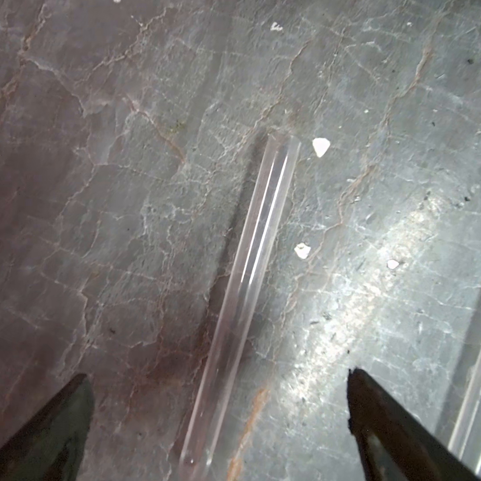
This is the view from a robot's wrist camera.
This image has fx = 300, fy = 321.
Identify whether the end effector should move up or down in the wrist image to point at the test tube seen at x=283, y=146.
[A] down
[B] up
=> [B]
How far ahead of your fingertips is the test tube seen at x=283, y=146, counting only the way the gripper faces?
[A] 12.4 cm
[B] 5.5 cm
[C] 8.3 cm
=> [C]
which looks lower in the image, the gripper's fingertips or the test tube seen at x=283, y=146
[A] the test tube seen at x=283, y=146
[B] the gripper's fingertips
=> [B]
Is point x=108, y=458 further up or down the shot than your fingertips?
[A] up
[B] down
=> [B]
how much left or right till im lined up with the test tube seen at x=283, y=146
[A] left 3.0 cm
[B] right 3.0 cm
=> [B]
